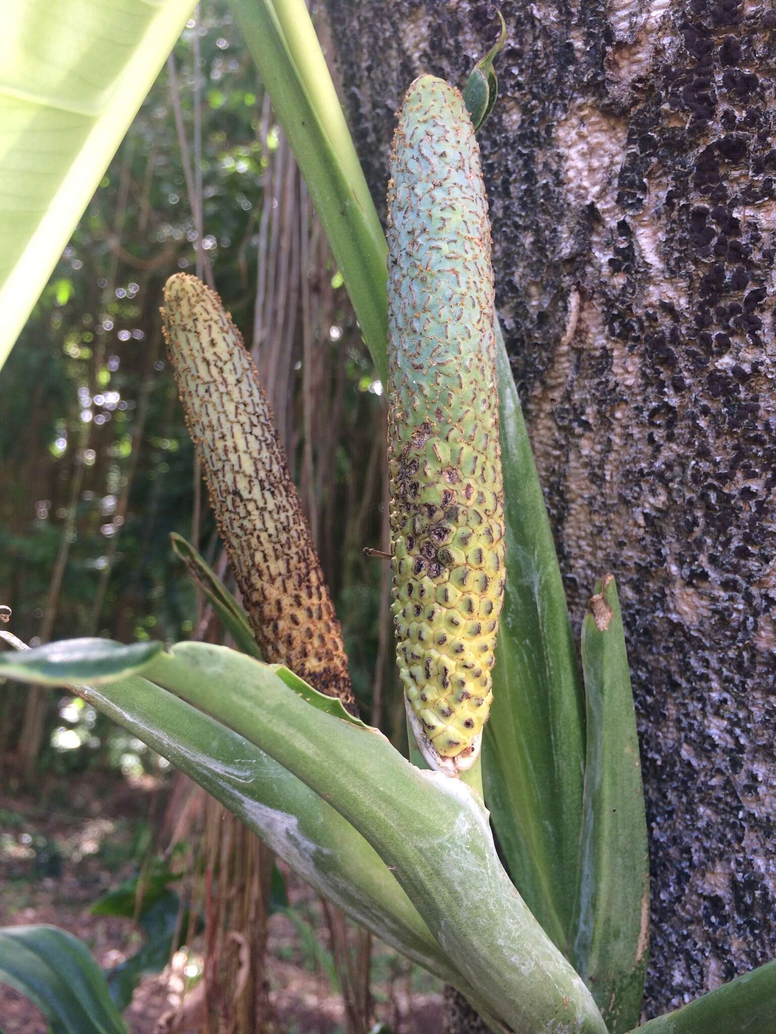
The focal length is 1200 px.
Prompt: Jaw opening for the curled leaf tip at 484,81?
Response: Approximately 1.1 cm.

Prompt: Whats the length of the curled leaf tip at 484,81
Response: Approximately 4.2 cm.

